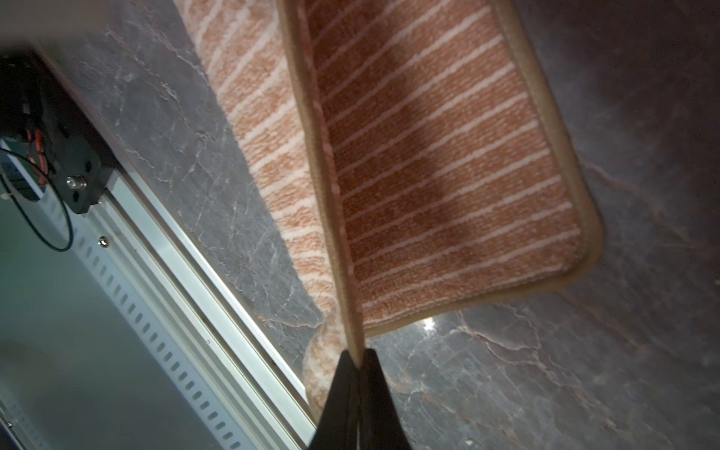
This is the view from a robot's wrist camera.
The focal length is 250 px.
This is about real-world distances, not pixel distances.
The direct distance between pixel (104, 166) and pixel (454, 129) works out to 26.2 cm.
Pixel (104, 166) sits 20.2 cm from the camera.
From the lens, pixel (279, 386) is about 20.3 cm away.
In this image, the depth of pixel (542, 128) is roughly 11.5 cm.
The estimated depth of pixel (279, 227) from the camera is 17.1 cm.
